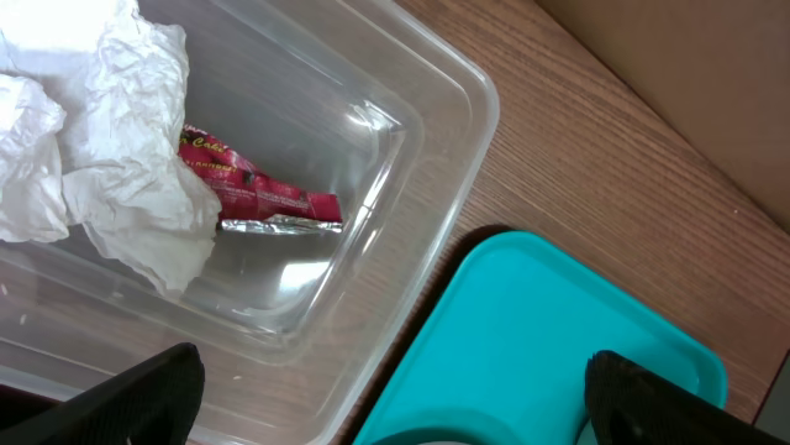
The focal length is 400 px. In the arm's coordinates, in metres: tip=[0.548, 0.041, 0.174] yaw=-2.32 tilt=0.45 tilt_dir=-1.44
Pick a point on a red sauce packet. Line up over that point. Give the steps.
Red sauce packet: pixel (269, 208)
Going straight down, the gripper lands at: (316, 246)
Offset right in the image ≈ -0.028 m
Offset up in the image ≈ 0.027 m
Image right, in the arm's axes = (cos(yaw), sin(yaw)) = (cos(-2.32), sin(-2.32)) = (-0.681, -0.732)
Image up, in the arm's axes = (-sin(yaw), cos(yaw)) = (0.732, -0.681)
Move = offset right × image right + offset up × image up = -0.028 × (-0.681, -0.732) + 0.027 × (0.732, -0.681) = (0.039, 0.002) m
New position = tip + move = (0.548, 0.041) + (0.039, 0.002) = (0.587, 0.043) m
Length of the move = √(0.039² + 0.002²) = 0.039 m
Lined up already (within 0.02 m)? 0.039 ≥ 0.02, so no
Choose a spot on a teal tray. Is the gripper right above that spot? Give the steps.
Teal tray: pixel (486, 383)
Going straight down, the gripper lands at: (316, 246)
Offset right in the image ≈ 0.129 m
Offset up in the image ≈ -0.114 m
Image right, in the arm's axes = (cos(yaw), sin(yaw)) = (cos(-2.32), sin(-2.32)) = (-0.681, -0.732)
Image up, in the arm's axes = (-sin(yaw), cos(yaw)) = (0.732, -0.681)
Move = offset right × image right + offset up × image up = 0.129 × (-0.681, -0.732) + (-0.114) × (0.732, -0.681) = (-0.171, -0.017) m
New position = tip + move = (0.548, 0.041) + (-0.171, -0.017) = (0.377, 0.024) m
Length of the move = √((-0.171)² + (-0.017)²) = 0.172 m
Lined up (within 0.02 m)? 0.172 ≥ 0.02, so no
